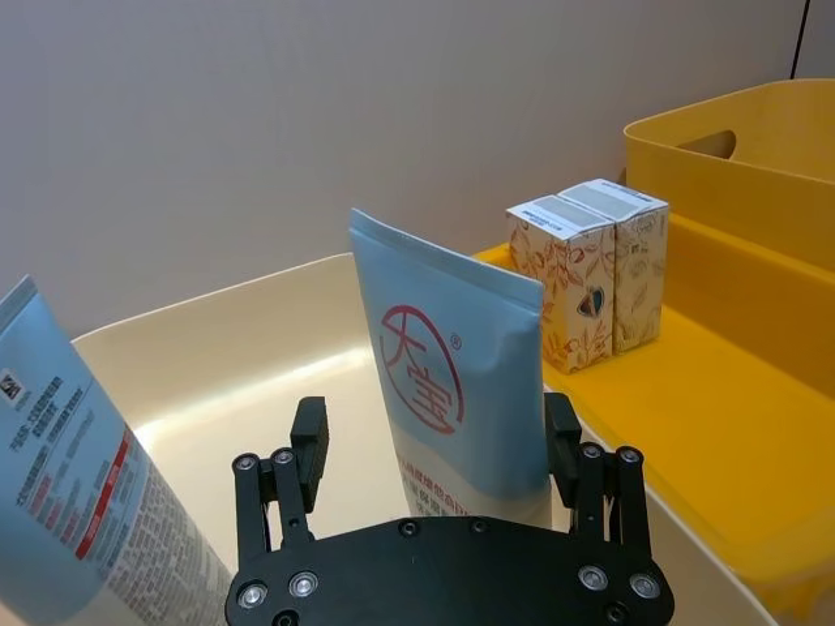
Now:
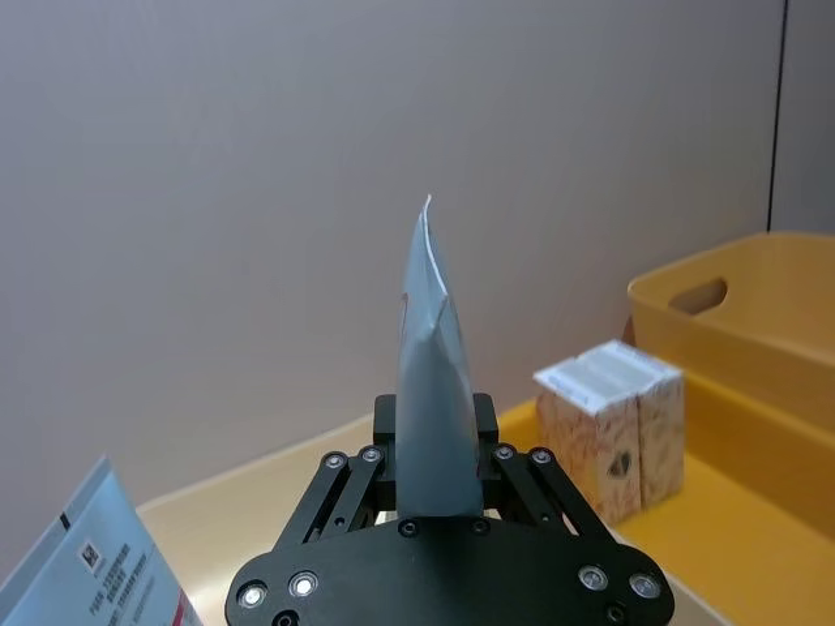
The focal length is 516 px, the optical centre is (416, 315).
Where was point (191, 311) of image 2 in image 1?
[127, 116]
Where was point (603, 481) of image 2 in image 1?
[572, 319]
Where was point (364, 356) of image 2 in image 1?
[327, 186]
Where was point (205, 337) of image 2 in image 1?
[146, 149]
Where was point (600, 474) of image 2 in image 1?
[569, 309]
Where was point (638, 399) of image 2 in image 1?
[616, 228]
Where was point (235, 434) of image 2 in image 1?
[188, 263]
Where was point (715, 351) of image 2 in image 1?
[710, 188]
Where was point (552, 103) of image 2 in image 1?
out of view
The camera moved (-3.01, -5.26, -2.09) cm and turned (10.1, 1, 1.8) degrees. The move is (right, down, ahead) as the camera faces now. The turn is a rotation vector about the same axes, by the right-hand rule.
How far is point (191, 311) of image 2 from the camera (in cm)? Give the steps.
Same point in image 1: (127, 116)
Lens distortion: small
With the camera's turn undone = (127, 116) rotated by (-10.1, -1, -1.8) degrees = (125, 222)
Disparity in y = 222 - 311 = -89 px
Pixels from centre = 222 - 315 = -93 px
Depth = (focal length · move down - pixels from centre · move ahead) / disparity = (516 · (-5.26) - (-93) · (-2.09)) / (-89) = (-2714.16 - 194.37) / (-89) = -2908.53 / (-89) = 32.7 cm
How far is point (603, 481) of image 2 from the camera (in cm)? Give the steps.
Same point in image 1: (572, 319)
Lens distortion: small
With the camera's turn undone = (572, 319) rotated by (-10.1, -1, -1.8) degrees = (566, 406)
Disparity in y = 406 - 481 = -75 px
Pixels from centre = 406 - 315 = 91 px
Depth = (focal length · move down - pixels from centre · move ahead) / disparity = (516 · (-5.26) - 91 · (-2.09)) / (-75) = (-2714.16 - (-190.19)) / (-75) = -2523.97 / (-75) = 33.7 cm
